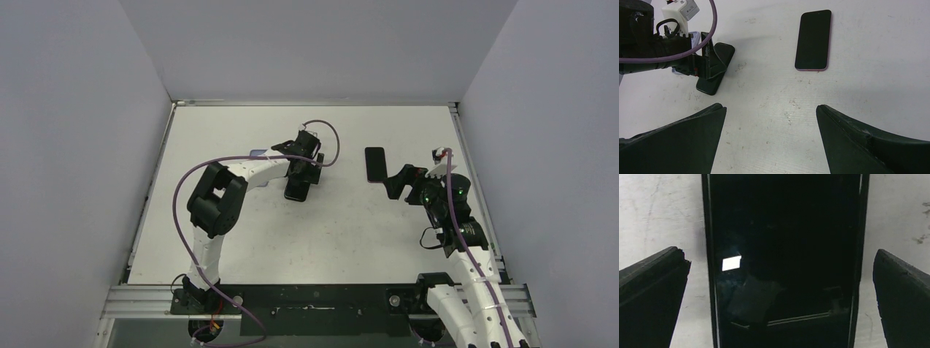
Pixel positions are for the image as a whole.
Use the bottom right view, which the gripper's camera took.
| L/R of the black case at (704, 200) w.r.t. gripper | left |
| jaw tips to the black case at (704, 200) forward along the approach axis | 17 millimetres |
